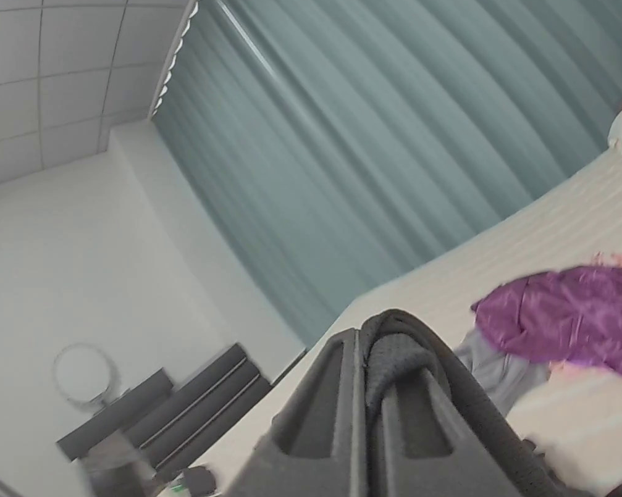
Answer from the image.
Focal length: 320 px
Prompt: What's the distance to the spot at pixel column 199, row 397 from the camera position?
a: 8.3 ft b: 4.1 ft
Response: a

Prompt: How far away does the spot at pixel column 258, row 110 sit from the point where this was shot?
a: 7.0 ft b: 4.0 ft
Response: a

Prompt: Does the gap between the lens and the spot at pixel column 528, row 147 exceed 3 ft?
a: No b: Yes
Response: b

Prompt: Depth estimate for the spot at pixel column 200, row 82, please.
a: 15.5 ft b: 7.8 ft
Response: b

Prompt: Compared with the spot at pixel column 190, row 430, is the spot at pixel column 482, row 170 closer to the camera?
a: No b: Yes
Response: b

